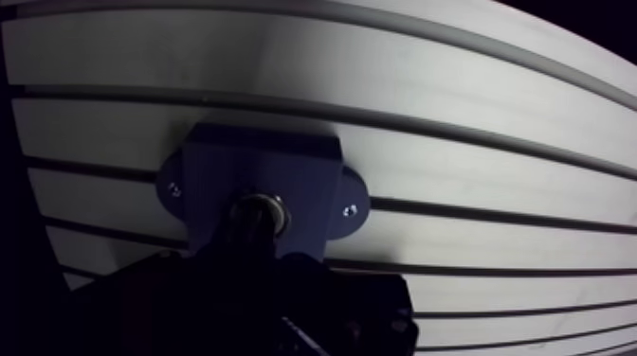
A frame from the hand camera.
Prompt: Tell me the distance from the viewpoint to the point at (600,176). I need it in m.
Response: Approximately 0.197 metres.

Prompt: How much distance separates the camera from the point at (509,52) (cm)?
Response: Approximately 16.4 centimetres.

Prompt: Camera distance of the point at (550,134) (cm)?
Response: Approximately 18.2 centimetres.

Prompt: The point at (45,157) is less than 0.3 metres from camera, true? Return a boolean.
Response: True

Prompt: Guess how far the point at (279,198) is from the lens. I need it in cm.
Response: Approximately 17.4 centimetres.

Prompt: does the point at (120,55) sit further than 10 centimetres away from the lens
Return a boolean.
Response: True

